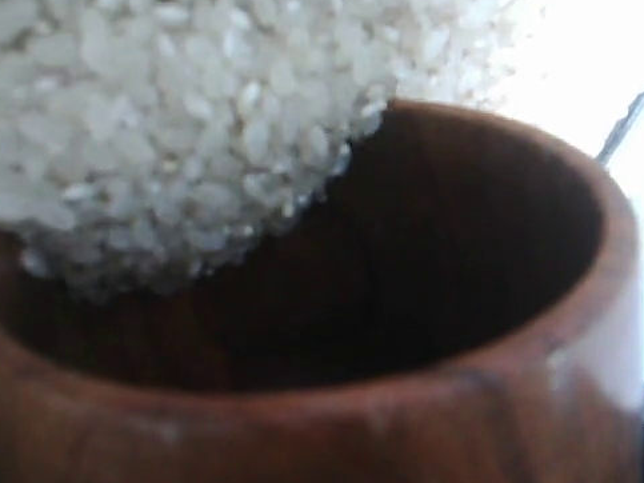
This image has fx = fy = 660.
Report the depth value at the surface at (x=482, y=187).
A. 3.0 cm B. 5.4 cm C. 1.6 cm D. 9.7 cm
-> D
What is the distance between the camera and the surface at (x=36, y=460)?
A. 10.1 cm B. 6.3 cm
-> B
Estimate depth: the surface at (x=462, y=396).
A. 5.7 cm B. 12.4 cm C. 26.7 cm
-> A
Depth to the surface at (x=291, y=474), please.
A. 5.7 cm B. 4.0 cm
-> A
Let me know whether the surface at (x=84, y=402) is farther from the camera than 14 cm.
A. Yes B. No
-> B
How far off is the surface at (x=567, y=324) from whoever took this picture?
A. 6.3 cm B. 3.5 cm
-> A
